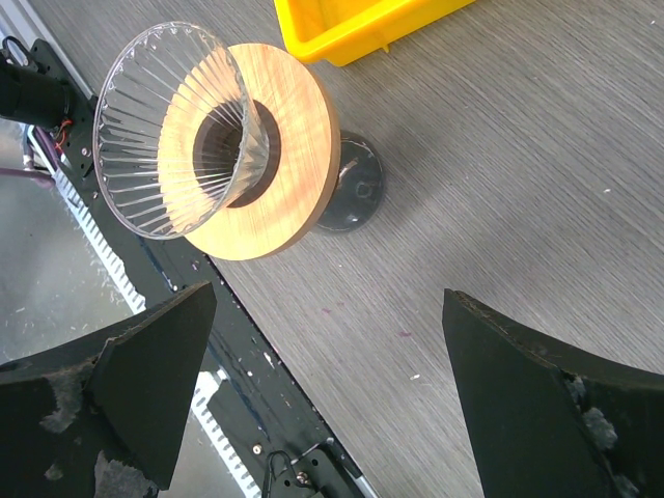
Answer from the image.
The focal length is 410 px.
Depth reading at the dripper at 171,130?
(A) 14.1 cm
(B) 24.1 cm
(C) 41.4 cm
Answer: (B) 24.1 cm
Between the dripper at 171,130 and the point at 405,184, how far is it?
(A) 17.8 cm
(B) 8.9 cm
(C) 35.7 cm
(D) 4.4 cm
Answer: (A) 17.8 cm
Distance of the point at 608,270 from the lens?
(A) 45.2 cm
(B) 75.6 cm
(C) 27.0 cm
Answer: (C) 27.0 cm
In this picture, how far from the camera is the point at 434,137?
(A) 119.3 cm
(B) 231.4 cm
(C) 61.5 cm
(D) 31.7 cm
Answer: (D) 31.7 cm
